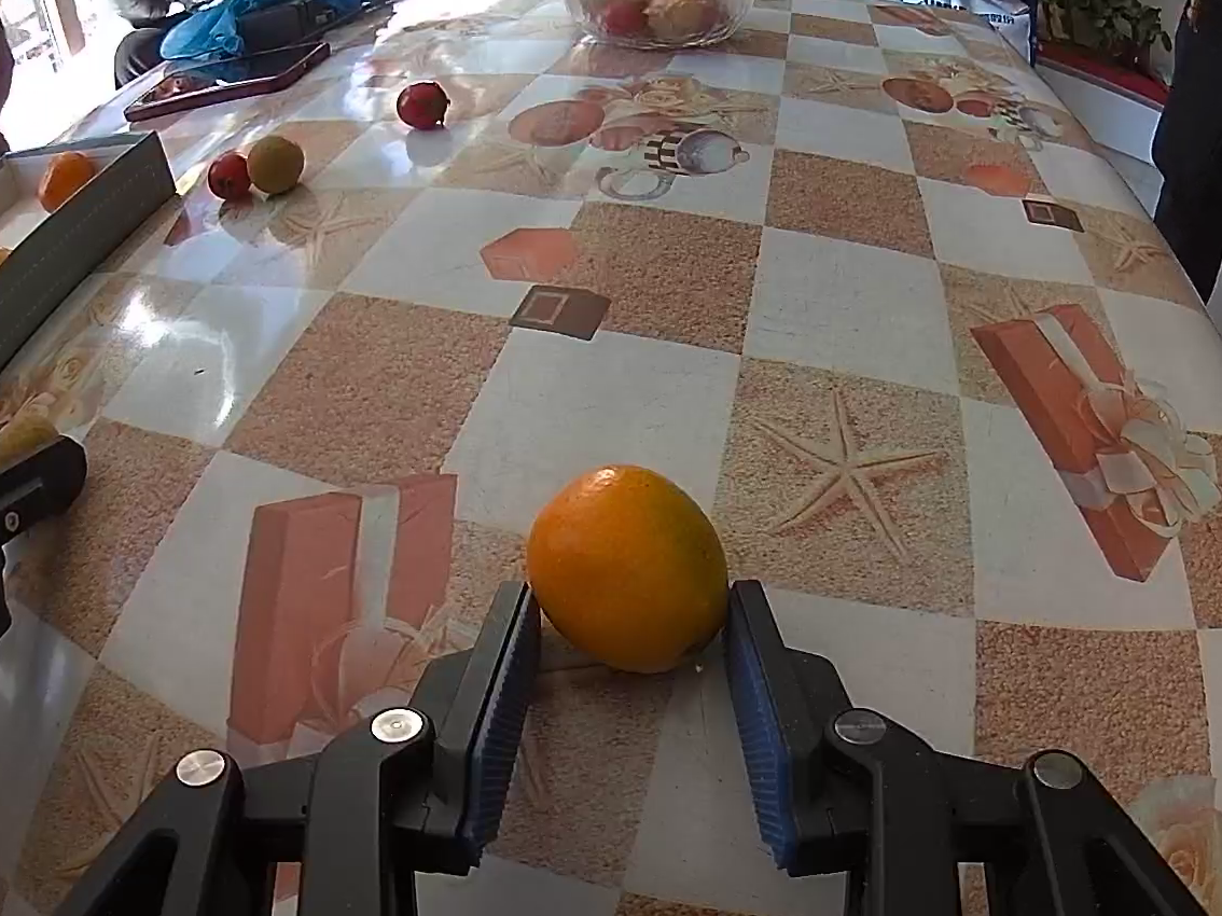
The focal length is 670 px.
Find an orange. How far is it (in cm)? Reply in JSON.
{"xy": [625, 561], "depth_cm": 10.4}
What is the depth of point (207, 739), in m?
0.106
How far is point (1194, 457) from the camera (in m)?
0.145
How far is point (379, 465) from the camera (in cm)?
15.3
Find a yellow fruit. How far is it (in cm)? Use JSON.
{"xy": [273, 163], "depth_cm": 23.0}
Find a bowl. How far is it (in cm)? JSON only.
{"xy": [697, 8], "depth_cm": 31.2}
